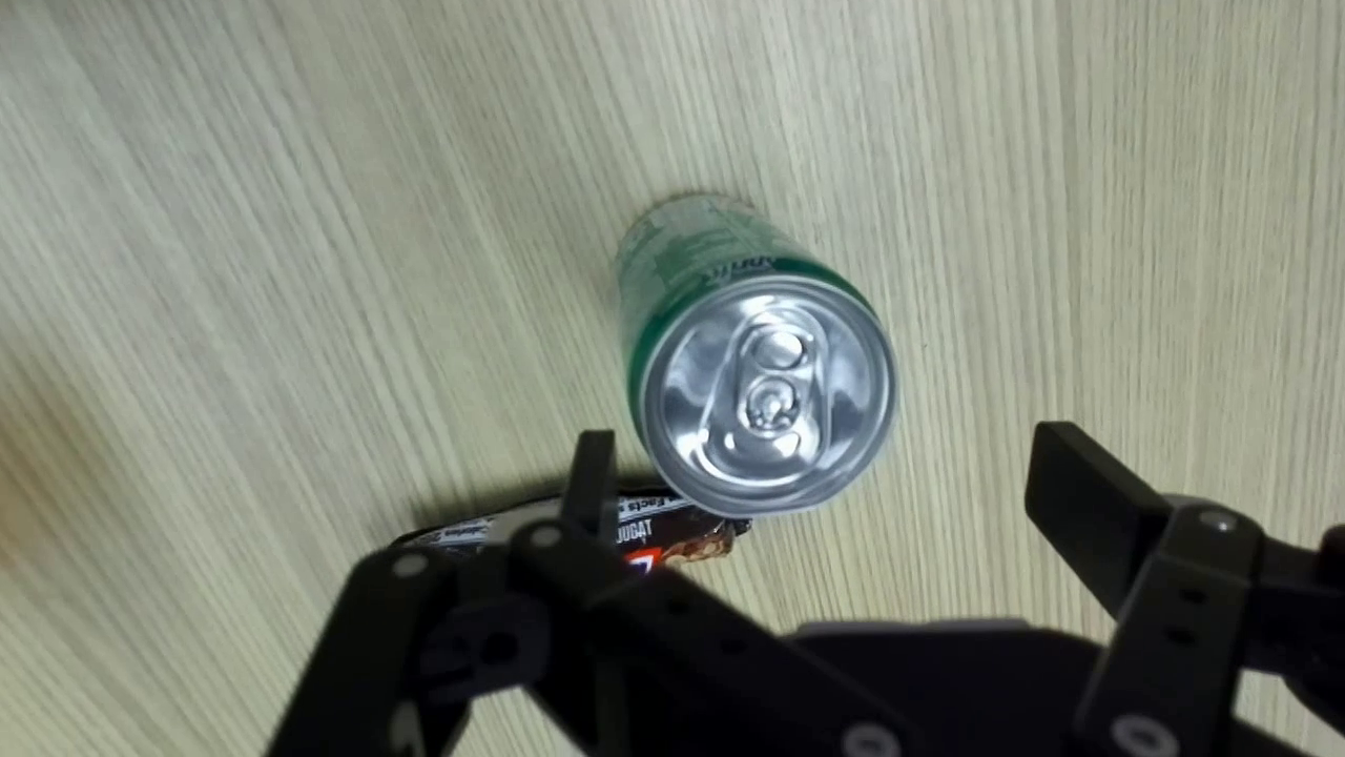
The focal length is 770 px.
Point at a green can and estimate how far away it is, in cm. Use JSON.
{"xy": [753, 340], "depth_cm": 15.1}
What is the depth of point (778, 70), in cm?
23.1
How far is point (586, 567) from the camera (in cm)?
10.8
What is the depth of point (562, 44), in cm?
22.1
